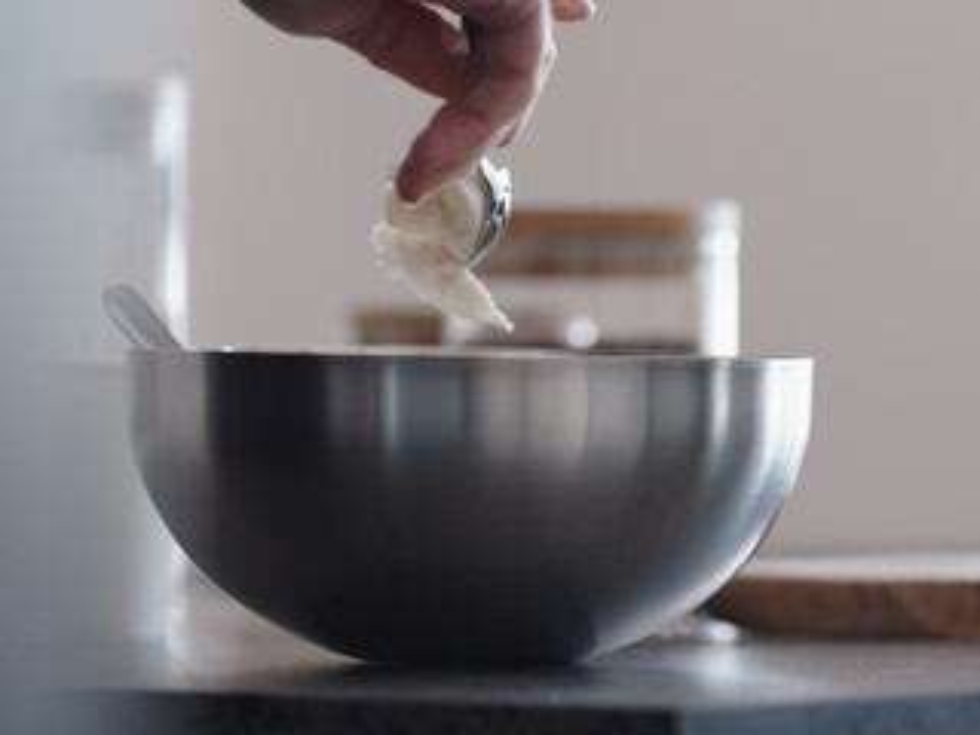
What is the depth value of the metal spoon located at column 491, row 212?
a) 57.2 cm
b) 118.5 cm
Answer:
b) 118.5 cm
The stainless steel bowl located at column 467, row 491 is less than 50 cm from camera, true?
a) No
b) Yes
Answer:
a) No
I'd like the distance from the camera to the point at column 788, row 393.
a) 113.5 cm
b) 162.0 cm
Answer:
a) 113.5 cm
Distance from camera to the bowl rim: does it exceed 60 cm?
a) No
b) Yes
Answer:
b) Yes
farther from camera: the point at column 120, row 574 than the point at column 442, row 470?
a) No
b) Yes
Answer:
b) Yes
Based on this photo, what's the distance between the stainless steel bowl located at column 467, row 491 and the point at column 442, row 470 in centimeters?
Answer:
1.1 cm
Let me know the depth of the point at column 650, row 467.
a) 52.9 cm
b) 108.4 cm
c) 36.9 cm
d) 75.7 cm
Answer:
b) 108.4 cm
